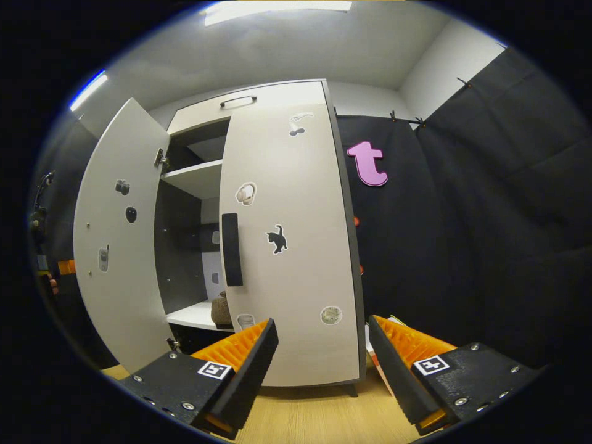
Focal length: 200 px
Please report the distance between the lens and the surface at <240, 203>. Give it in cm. roughly 37.6 cm
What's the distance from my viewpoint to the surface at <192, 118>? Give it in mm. roughly 474 mm
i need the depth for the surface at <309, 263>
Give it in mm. roughly 346 mm
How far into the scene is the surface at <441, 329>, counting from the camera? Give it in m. roughly 0.623 m
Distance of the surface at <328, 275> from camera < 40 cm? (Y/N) Y
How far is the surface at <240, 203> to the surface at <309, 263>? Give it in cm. roughly 18.4 cm
